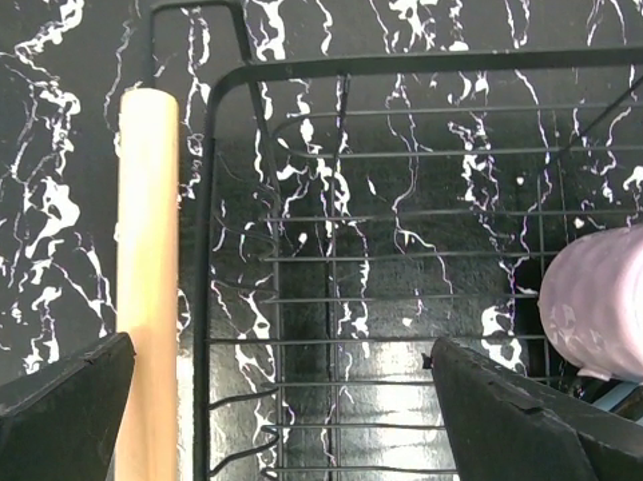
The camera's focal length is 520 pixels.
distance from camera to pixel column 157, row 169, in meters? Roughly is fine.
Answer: 0.16 meters
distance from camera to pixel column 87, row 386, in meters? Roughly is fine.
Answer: 0.11 meters
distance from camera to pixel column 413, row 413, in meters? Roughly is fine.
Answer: 0.34 meters
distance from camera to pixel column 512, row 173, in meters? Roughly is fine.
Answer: 0.37 meters
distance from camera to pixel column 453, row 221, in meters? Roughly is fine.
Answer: 0.36 meters
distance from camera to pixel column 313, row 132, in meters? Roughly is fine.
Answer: 0.37 meters
